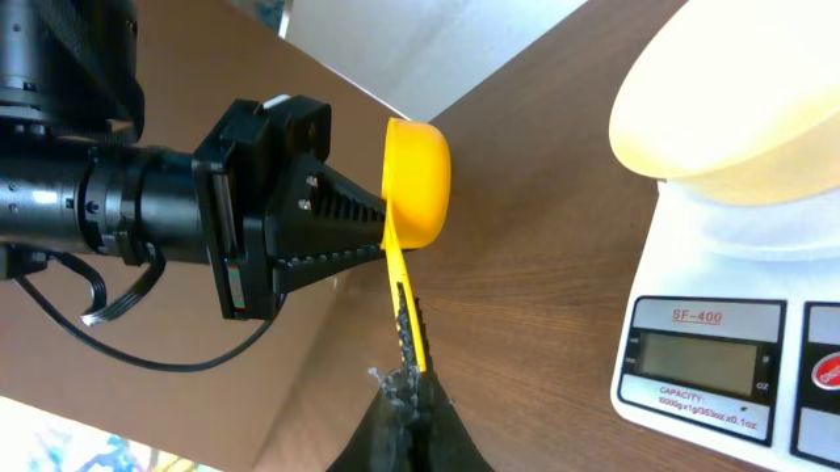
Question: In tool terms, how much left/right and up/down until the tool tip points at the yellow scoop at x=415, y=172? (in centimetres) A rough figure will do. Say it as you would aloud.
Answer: Zero centimetres left / two centimetres up.

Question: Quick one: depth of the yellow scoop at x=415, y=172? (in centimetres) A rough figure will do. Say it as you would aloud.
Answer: Nineteen centimetres.

